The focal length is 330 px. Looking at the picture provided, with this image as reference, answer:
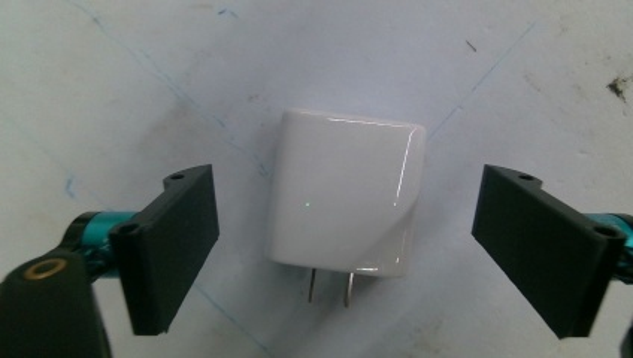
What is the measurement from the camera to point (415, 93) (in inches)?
4.94

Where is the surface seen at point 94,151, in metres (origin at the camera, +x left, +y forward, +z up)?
(0.089, 0.129, 0.011)

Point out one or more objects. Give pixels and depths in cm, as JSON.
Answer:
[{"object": "plug-in charger", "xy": [344, 196], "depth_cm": 10.2}]

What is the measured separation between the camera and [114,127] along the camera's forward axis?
0.129m

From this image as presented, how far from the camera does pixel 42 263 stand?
6.1 centimetres

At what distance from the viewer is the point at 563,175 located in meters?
0.125

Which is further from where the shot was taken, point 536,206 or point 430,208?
point 430,208

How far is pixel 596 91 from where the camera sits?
0.124 m

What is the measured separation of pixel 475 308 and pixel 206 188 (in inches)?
4.38

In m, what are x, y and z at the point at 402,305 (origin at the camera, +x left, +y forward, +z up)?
(-0.034, 0.128, -0.050)

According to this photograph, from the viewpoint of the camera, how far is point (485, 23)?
12.4 cm

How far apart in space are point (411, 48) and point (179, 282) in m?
0.113

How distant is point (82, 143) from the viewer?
0.424ft

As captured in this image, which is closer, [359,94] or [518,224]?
[518,224]

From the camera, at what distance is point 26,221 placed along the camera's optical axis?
13.1 centimetres

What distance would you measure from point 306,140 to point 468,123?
0.219 ft

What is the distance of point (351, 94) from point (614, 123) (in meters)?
0.102

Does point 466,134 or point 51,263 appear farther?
point 466,134
